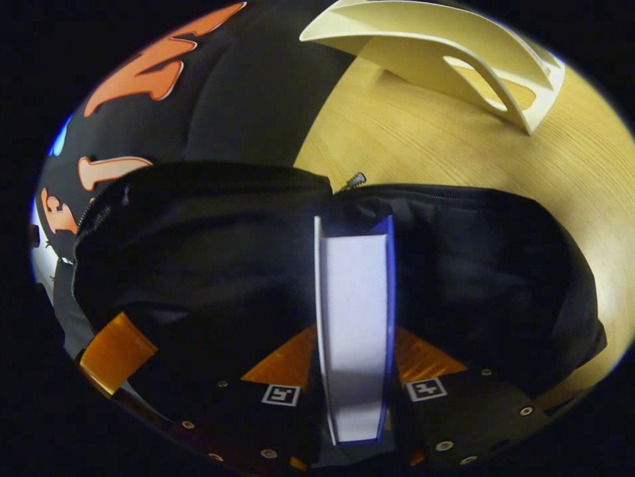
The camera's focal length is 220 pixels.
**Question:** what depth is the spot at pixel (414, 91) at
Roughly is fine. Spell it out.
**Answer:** Two hundred seven millimetres.

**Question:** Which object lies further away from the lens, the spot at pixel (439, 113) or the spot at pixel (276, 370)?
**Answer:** The spot at pixel (439, 113).

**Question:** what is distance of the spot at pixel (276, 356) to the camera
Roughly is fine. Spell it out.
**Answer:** One hundred three millimetres.

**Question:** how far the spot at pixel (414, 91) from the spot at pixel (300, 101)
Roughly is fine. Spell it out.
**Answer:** Three hundred millimetres.

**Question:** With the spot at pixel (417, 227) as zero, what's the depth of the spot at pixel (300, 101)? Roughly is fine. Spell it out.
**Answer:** Two hundred sixteen millimetres.

